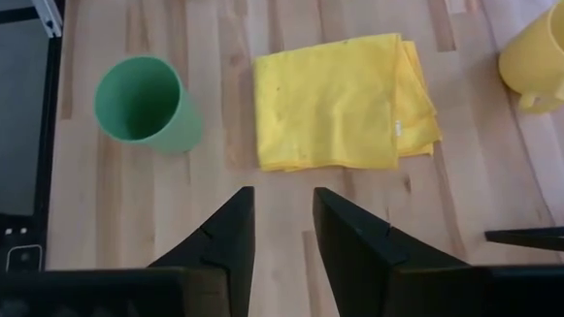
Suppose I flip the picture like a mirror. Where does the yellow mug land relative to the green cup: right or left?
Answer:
Left.
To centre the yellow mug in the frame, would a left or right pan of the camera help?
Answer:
Right.
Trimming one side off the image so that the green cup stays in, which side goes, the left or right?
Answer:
Right.
